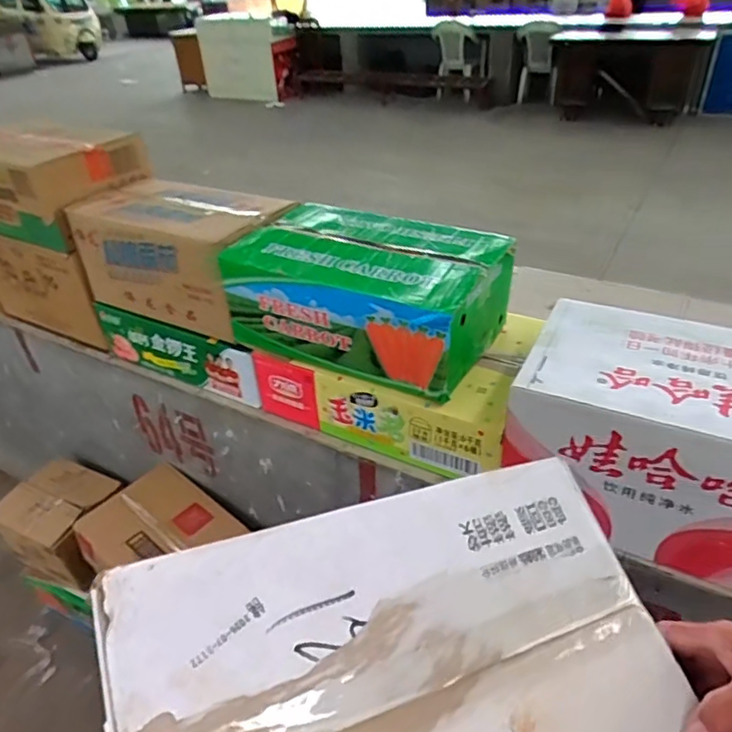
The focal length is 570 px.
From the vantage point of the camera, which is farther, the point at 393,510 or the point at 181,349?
the point at 181,349

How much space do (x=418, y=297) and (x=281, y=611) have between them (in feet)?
1.559

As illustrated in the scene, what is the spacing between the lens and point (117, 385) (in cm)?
125.7

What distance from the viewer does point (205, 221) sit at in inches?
38.38

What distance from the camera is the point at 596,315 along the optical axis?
84.2 cm

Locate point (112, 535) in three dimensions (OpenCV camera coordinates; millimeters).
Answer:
(-527, 351, 1182)

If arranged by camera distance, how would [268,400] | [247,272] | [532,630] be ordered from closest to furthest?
[532,630] → [247,272] → [268,400]

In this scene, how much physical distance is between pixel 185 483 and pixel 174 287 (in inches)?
19.98

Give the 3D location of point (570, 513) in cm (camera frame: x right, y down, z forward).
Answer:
(17.1, 12.4, 47.6)

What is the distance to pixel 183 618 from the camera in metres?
0.346

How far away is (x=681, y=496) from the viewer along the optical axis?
0.695 m

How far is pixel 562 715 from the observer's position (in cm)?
38.1

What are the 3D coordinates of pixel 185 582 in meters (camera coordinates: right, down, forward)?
(-0.114, 0.136, 0.359)

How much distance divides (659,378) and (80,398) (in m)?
1.263

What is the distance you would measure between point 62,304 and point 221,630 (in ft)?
3.523

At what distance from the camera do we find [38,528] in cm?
139.4

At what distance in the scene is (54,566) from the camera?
144.4cm

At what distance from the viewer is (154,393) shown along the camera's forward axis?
3.940 feet

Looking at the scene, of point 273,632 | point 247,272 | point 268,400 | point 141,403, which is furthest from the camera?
point 141,403

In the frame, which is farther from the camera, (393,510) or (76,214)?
(76,214)

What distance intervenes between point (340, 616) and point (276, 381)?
0.651 meters

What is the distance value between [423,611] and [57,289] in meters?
1.111

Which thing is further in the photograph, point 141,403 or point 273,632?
point 141,403
